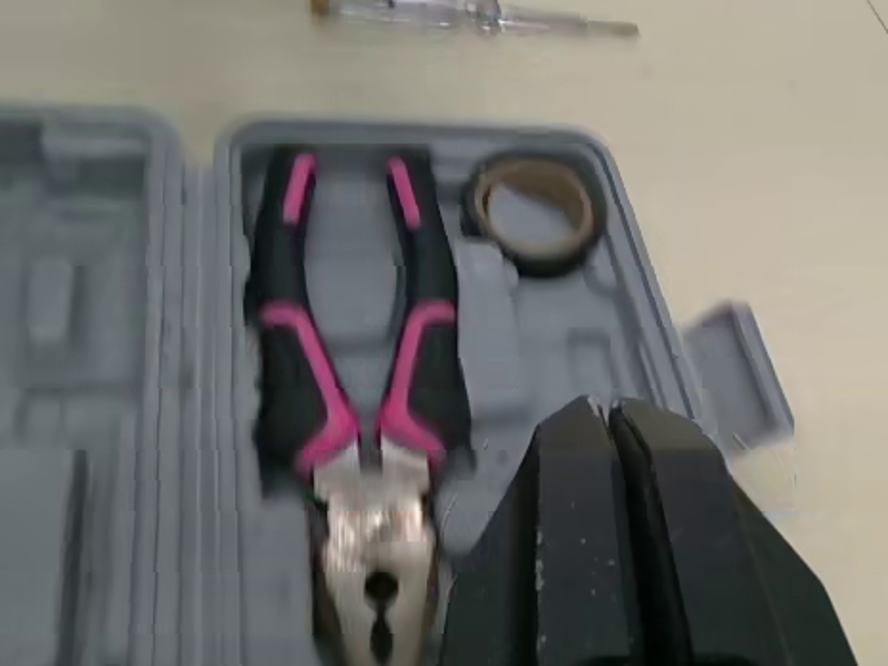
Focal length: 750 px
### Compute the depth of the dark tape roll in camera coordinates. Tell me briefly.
Looks like 238 mm.

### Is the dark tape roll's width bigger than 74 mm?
No.

